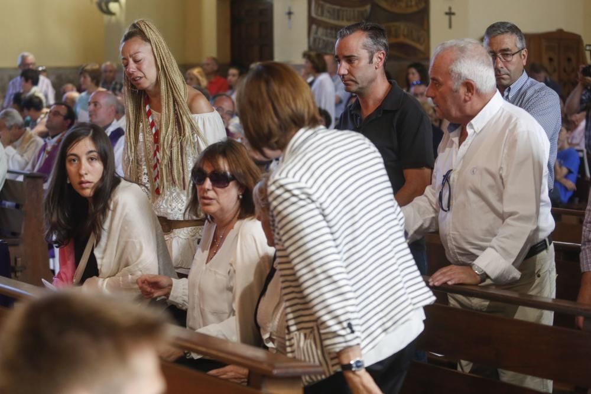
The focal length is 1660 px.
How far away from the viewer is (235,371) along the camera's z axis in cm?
544

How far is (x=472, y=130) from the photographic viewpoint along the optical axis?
6.31m

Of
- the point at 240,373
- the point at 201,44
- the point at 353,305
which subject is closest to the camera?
the point at 353,305

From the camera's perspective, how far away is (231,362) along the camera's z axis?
4.54 m

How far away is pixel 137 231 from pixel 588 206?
1.88 m

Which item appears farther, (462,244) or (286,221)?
(462,244)

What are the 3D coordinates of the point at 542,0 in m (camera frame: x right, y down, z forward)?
(3.83, -3.04, 25.70)

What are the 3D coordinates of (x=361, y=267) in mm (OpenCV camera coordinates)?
(178, 192, 4482)

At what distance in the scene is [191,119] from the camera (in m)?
7.57

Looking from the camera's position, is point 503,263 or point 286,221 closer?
point 286,221

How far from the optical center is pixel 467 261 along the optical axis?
6350mm

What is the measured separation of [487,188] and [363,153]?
1.68 m

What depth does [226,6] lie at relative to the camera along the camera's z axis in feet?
104

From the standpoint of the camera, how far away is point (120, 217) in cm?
691

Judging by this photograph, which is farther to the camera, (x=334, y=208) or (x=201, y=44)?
(x=201, y=44)

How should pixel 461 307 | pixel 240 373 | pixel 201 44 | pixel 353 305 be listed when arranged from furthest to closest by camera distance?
pixel 201 44 → pixel 461 307 → pixel 240 373 → pixel 353 305

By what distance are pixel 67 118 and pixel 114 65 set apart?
9.86 metres

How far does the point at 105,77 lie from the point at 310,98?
20331 millimetres

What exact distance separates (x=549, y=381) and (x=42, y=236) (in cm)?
617

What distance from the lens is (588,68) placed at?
10.2 m

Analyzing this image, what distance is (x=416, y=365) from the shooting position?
6.62m

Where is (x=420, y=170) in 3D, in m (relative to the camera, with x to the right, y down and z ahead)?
(0.54, -0.11, 7.13)

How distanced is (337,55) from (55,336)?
17.4ft
